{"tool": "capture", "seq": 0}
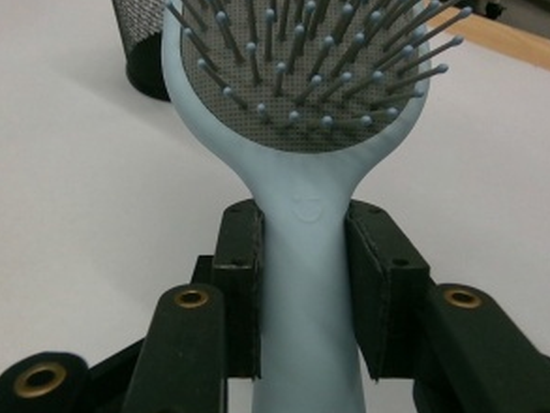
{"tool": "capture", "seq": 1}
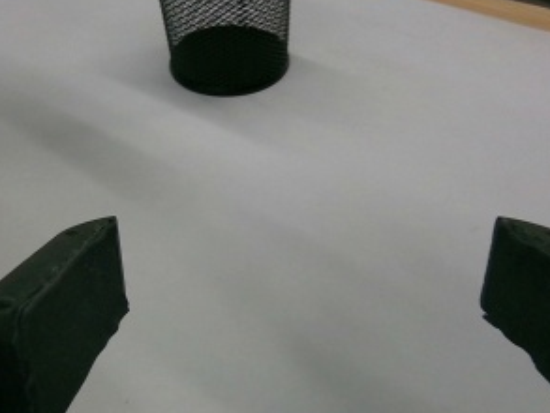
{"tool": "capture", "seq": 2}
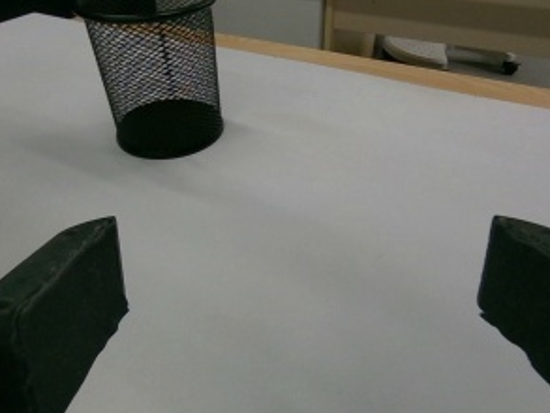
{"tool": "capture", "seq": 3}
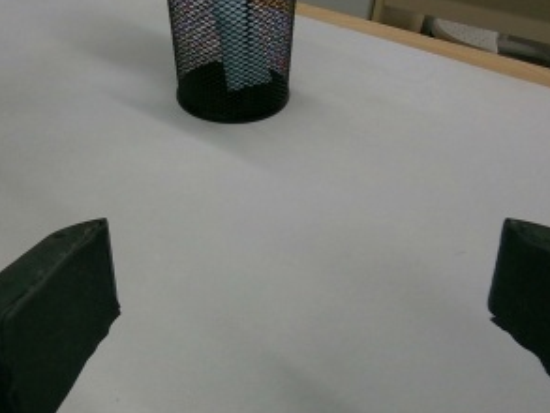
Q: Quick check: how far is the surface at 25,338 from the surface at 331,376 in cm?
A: ~12 centimeters
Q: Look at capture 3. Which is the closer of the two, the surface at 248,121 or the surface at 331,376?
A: the surface at 331,376
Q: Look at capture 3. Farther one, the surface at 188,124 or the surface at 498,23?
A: the surface at 498,23
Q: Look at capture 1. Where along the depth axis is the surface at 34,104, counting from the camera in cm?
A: ~25 centimeters
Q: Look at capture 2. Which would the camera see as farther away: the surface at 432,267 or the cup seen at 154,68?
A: the cup seen at 154,68
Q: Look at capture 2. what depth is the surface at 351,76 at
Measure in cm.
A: ~40 centimeters
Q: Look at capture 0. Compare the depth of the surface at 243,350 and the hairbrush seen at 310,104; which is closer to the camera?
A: the surface at 243,350
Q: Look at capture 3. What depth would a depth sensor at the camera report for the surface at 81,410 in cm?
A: ~14 centimeters
